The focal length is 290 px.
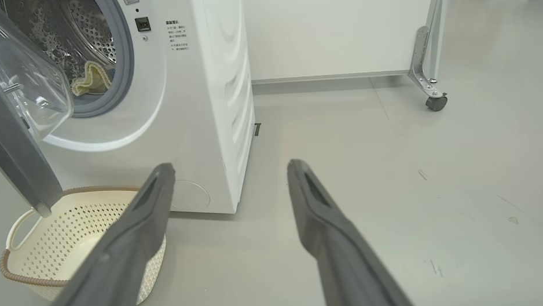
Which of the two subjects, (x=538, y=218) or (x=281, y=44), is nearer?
(x=538, y=218)

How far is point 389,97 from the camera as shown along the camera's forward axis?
1.144m

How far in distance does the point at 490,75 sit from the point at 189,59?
126.6 centimetres

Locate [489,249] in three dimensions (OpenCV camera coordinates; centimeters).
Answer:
(42.5, 18.8, 62.7)

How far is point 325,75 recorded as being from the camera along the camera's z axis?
115.6 centimetres

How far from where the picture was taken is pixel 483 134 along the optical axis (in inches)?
36.43

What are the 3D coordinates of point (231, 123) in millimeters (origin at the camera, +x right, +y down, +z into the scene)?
(-90, -68, 648)

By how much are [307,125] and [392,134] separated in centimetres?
26.5

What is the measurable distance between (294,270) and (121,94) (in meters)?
0.488

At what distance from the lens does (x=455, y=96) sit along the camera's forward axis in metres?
1.109

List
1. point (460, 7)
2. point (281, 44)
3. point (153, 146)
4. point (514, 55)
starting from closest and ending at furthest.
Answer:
point (153, 146)
point (281, 44)
point (514, 55)
point (460, 7)

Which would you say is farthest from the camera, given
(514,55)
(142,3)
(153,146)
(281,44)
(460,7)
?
(460,7)

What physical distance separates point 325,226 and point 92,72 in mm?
679

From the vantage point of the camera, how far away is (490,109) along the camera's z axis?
102.4 cm

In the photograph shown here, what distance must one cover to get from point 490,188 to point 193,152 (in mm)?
708

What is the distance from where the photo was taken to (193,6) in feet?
1.313

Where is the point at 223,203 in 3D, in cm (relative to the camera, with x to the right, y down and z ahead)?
(-11.3, 11.6, 67.0)

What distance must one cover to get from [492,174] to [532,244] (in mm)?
211

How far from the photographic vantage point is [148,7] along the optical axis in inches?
16.24

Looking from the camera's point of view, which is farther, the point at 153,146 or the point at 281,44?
the point at 281,44

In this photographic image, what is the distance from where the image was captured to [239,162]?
0.740m

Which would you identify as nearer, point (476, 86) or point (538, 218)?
point (538, 218)

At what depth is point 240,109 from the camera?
0.747m
